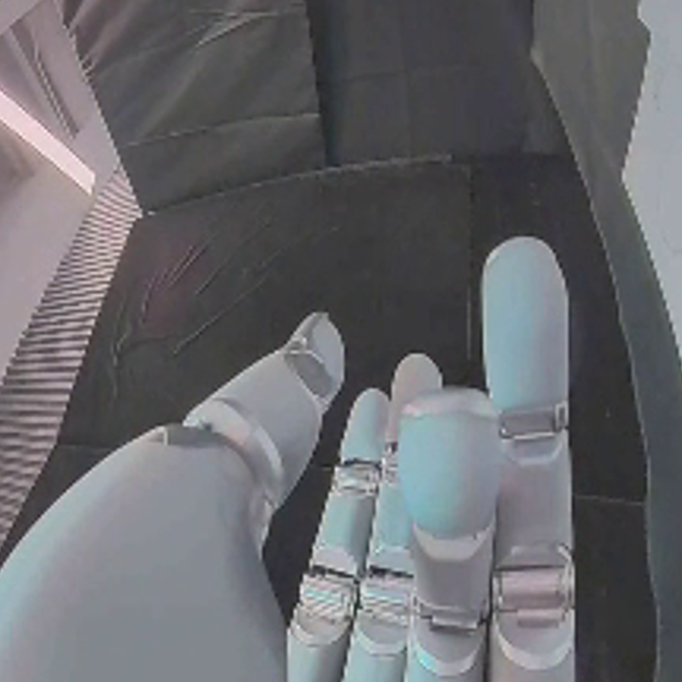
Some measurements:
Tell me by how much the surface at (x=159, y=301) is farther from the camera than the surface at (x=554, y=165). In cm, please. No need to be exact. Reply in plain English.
From the viewpoint, the surface at (x=159, y=301) is farther than the surface at (x=554, y=165) by approximately 22 centimeters.

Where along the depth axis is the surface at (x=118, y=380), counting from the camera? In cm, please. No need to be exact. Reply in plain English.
The surface at (x=118, y=380) has a depth from the camera of 105 centimeters.

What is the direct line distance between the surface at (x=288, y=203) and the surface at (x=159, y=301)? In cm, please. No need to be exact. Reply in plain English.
Straight-line distance, the surface at (x=288, y=203) to the surface at (x=159, y=301): 41 centimeters.

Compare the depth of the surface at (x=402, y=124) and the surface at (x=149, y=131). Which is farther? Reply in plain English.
Of the surface at (x=402, y=124) and the surface at (x=149, y=131), the camera is farther from the surface at (x=149, y=131).

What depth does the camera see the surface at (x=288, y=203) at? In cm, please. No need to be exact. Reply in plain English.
The distance from the camera to the surface at (x=288, y=203) is 113 centimeters.

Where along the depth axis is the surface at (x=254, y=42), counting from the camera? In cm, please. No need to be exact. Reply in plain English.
The depth of the surface at (x=254, y=42) is 99 centimeters.

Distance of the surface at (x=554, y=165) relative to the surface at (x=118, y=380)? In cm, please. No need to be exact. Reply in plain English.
The surface at (x=118, y=380) and the surface at (x=554, y=165) sit about 113 centimeters from each other.

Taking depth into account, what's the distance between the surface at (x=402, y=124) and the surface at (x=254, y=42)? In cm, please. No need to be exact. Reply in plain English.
Measured in 3D, the distance from the surface at (x=402, y=124) to the surface at (x=254, y=42) is 38 centimeters.

